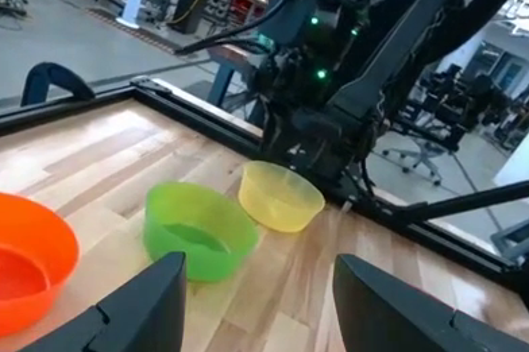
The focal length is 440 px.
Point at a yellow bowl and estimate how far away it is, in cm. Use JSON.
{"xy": [284, 216], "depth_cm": 55.5}
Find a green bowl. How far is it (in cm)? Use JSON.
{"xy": [200, 224], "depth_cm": 49.1}
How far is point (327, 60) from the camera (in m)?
0.512
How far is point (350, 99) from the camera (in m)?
0.538
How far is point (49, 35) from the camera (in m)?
3.886
